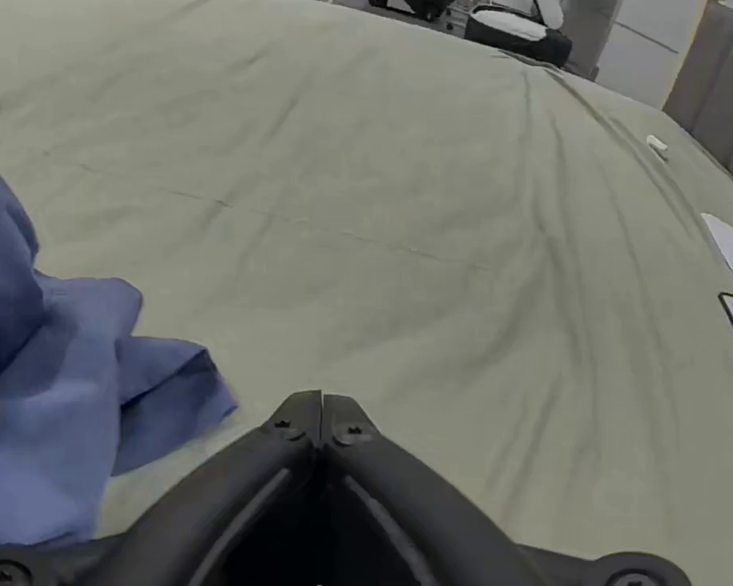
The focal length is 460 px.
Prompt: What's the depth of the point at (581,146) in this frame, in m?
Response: Its depth is about 0.596 m.

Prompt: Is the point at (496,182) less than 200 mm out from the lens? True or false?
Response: false

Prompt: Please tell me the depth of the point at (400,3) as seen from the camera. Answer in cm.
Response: That's 309.3 cm.

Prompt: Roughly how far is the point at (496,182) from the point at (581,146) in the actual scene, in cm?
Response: About 25.7 cm, straight-line.

